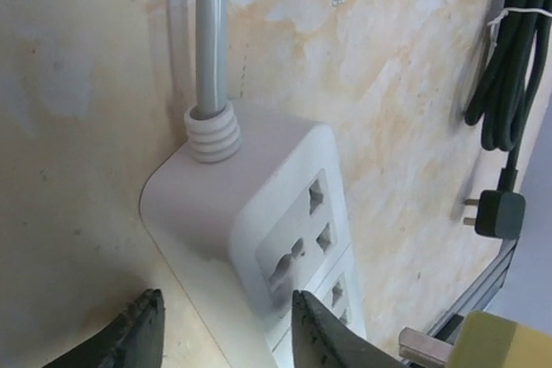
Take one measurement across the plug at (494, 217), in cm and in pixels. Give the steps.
Physical size: about 3.4 cm
Opposite edges: (493, 237), (496, 190)
Size in pixels = sqrt((496 - 493)^2 + (237 - 190)^2) = 47 px
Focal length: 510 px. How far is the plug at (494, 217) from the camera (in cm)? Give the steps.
Depth = focal length * physical size / size in pixels = 510 * 3.4 / 47 = 36.9 cm
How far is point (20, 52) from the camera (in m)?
0.098
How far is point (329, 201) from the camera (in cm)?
15.2
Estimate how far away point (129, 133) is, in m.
0.125
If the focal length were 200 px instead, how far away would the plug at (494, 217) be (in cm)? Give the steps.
Depth = focal length * physical size / size in pixels = 200 * 3.4 / 47 = 14.5 cm
